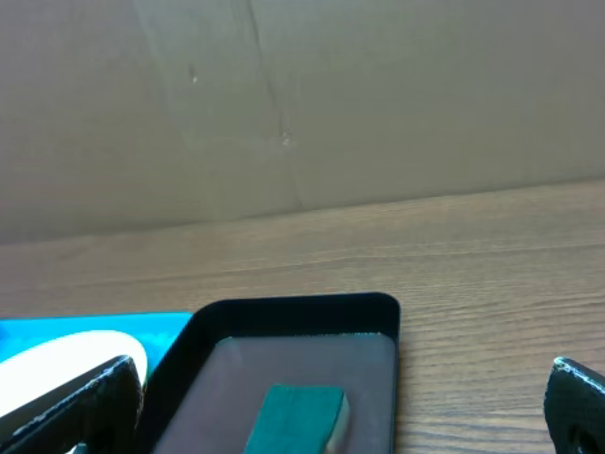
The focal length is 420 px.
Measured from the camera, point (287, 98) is 581 millimetres away.
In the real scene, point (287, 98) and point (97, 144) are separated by 317 millimetres, point to point.
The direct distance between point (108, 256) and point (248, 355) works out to 379 millimetres.
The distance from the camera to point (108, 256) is 664 millimetres.
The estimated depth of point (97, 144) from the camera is 682 millimetres.
